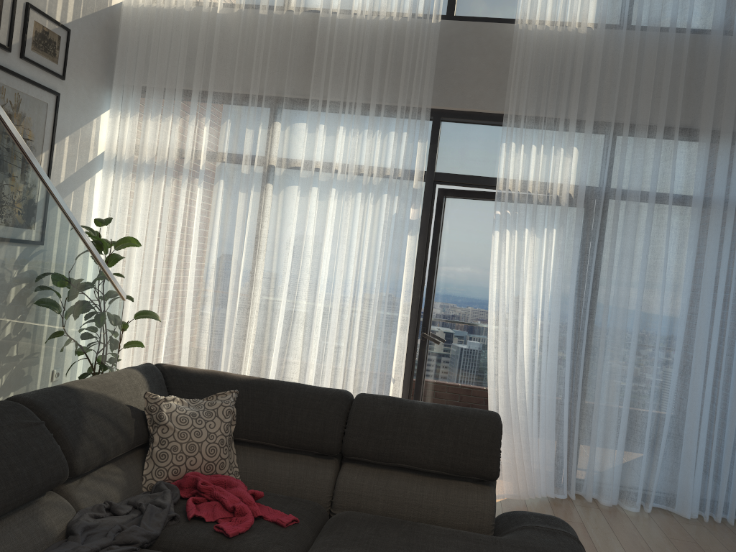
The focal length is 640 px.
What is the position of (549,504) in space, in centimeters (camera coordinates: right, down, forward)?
(113, 142, 397)

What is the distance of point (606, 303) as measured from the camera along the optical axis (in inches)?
159

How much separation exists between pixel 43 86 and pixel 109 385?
2.40m

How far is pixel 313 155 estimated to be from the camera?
172 inches

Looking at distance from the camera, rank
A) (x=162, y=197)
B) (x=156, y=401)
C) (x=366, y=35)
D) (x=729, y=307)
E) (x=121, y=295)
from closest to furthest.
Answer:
(x=156, y=401) < (x=121, y=295) < (x=729, y=307) < (x=366, y=35) < (x=162, y=197)

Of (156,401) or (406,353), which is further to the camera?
(406,353)

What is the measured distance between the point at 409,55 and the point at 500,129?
2.68 ft

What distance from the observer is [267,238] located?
4.40m

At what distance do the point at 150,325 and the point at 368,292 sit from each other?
161 cm

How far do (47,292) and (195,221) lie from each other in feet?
6.80

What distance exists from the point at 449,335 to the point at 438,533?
2471 millimetres

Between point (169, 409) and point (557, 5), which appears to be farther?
point (557, 5)

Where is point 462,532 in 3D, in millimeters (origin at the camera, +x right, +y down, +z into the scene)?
(344, 932, 2317)

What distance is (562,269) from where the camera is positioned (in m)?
4.05

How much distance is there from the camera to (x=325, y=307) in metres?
4.36

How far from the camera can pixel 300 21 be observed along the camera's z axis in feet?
14.7

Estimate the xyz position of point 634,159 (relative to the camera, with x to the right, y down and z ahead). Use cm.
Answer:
(169, -74, 405)

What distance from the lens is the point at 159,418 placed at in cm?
248

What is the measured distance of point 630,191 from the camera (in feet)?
13.3

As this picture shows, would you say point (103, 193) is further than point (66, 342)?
Yes

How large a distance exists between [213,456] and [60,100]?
285 centimetres

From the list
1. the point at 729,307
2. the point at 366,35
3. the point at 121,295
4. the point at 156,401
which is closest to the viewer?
the point at 156,401

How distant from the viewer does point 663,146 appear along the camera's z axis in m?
4.13
